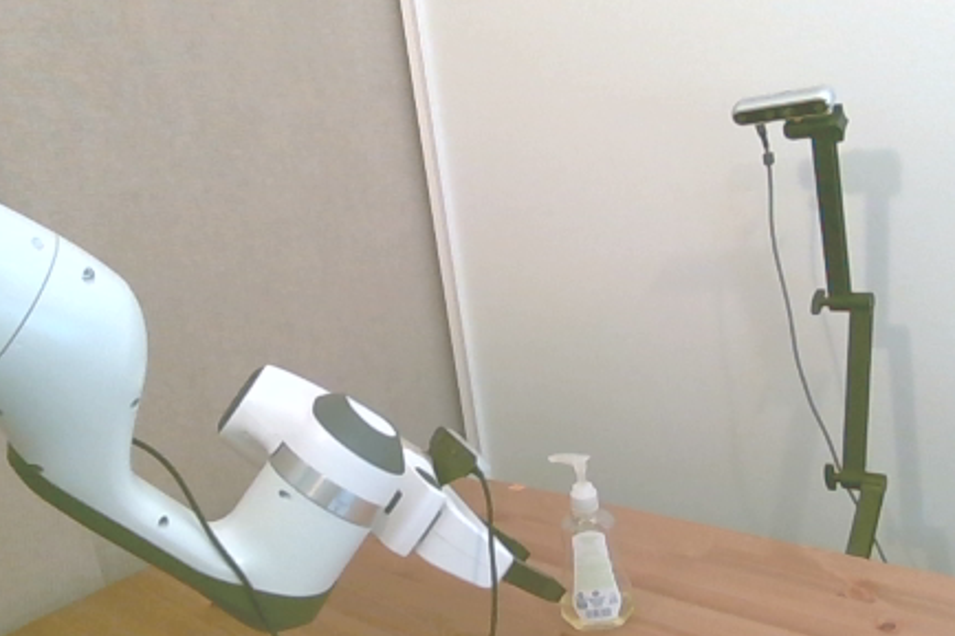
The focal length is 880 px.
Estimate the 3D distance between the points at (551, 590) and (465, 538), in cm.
14.0
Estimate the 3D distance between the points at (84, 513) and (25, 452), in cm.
5.3
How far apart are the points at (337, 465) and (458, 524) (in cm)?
13.4
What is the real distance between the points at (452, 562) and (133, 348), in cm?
32.2
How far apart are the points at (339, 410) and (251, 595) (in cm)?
14.5
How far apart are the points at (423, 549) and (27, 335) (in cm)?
35.8
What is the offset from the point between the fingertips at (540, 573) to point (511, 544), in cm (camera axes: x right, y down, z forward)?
-2.8, -2.3, 2.8
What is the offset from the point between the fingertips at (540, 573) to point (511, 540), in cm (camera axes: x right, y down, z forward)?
-2.8, -2.7, 2.6
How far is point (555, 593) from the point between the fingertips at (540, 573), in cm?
4.9
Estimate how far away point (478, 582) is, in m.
0.732
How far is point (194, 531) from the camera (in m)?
0.602
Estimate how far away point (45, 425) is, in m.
0.502
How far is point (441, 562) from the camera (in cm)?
72.2
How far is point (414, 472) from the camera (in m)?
0.745
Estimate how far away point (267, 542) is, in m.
0.631
